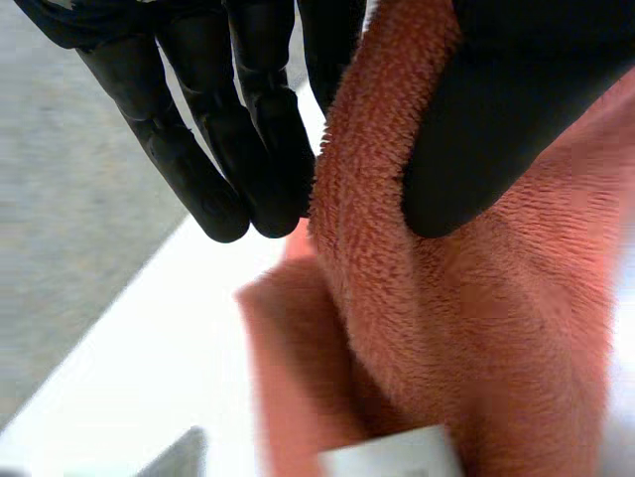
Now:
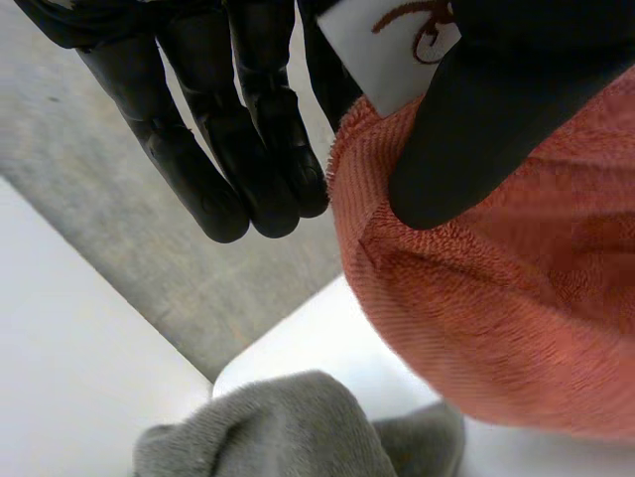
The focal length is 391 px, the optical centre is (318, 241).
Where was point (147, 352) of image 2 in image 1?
out of view
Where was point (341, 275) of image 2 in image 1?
[130, 286]
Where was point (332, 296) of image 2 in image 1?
[119, 315]
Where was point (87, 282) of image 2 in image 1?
out of view
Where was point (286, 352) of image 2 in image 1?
[62, 405]
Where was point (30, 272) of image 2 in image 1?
out of view
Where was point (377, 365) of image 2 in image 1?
[161, 391]
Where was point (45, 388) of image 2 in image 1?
out of view
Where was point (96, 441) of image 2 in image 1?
out of view
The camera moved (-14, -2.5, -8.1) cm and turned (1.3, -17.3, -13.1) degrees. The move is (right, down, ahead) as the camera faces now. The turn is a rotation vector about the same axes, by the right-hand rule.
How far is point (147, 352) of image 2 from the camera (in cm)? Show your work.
Match in image 1: out of view, so can't triangulate
Depth by eye ≈ 56.9 cm
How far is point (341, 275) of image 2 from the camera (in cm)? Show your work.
Match in image 1: (130, 286)
Lens distortion: small
With the camera's turn undone = (130, 286) rotated by (-1.3, 17.3, 13.1) degrees = (254, 263)
Shift in x = 254 - 341 = -87 px
Pixels from centre = 254 - 318 = -64 px
Depth = (focal length × move right - pixels from centre × move ahead) / shift = (391 × (-14) - (-64) × (-8.1)) / (-87) = (-5474 - 518.4) / (-87) = -5992.4 / (-87) = 68.9 cm
